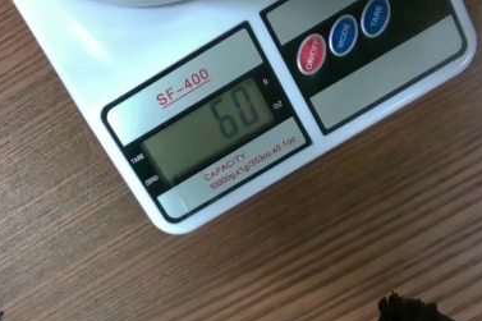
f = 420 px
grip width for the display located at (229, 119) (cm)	2.1
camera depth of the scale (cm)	16.2
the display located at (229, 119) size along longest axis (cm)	5.0
